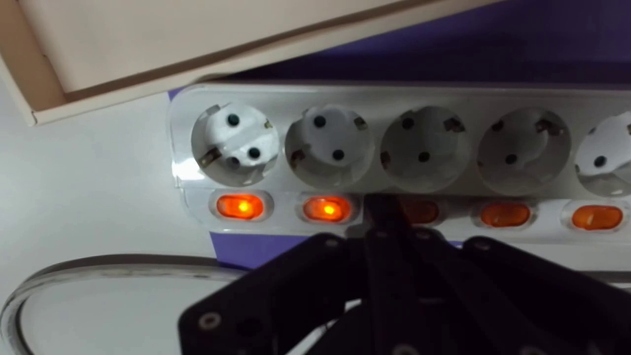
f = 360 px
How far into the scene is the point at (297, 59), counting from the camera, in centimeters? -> Its depth is about 18.4 cm.
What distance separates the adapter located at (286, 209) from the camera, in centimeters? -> Roughly 17.4 cm from the viewpoint.
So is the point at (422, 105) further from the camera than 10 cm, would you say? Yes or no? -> yes
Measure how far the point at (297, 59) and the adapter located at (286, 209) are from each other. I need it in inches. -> Roughly 3.0 in.
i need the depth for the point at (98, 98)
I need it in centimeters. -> It's 16.7 cm away.
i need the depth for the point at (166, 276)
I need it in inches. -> Depth: 8.9 in.
